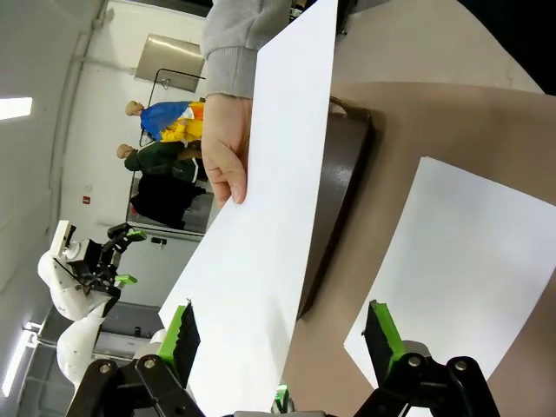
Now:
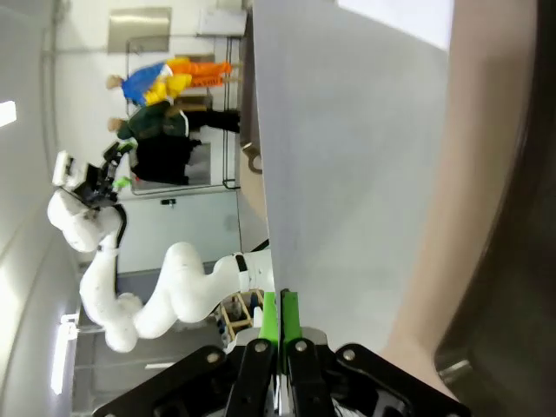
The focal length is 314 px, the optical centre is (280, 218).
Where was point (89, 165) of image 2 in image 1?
[90, 241]
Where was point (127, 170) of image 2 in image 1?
[125, 199]
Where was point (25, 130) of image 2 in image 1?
[36, 129]
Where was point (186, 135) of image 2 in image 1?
[193, 181]
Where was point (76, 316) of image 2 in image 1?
[40, 327]
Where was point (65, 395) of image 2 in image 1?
[13, 400]
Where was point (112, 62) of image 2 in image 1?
[137, 87]
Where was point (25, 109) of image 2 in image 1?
[41, 107]
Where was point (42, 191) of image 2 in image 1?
[37, 196]
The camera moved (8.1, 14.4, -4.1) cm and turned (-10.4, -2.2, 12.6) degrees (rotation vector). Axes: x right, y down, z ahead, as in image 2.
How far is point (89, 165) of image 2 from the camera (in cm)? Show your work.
In image 1: (90, 241)
Lens distortion: too large to triangulate
Depth ≈ 60.3 cm
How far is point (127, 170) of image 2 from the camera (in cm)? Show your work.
In image 1: (125, 199)
Lens distortion: too large to triangulate
Depth ≈ 416.2 cm
